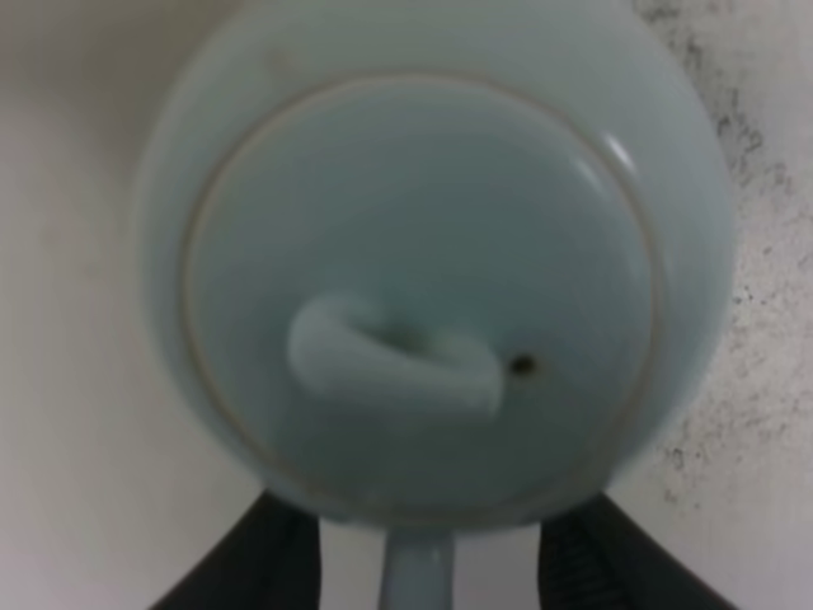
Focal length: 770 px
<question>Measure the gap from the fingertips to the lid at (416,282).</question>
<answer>About 59 millimetres from the lid at (416,282).</answer>
